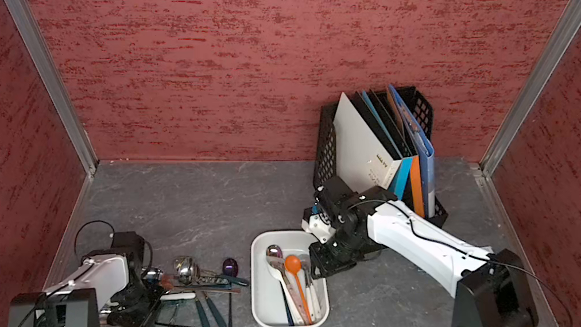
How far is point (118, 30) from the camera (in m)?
0.94
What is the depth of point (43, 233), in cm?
102.3
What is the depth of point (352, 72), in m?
1.03
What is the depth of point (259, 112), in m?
1.12
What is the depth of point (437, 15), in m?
0.92
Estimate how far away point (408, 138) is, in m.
0.88
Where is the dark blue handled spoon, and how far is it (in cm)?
(274, 252), 101.4 cm
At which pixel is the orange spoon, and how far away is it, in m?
(292, 264), 0.995 m
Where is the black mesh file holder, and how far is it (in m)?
(421, 102), 1.015 m
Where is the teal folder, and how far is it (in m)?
(401, 165), 0.826 m
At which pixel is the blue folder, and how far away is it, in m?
(427, 153), 0.845 m
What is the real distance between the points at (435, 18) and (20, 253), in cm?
106.0
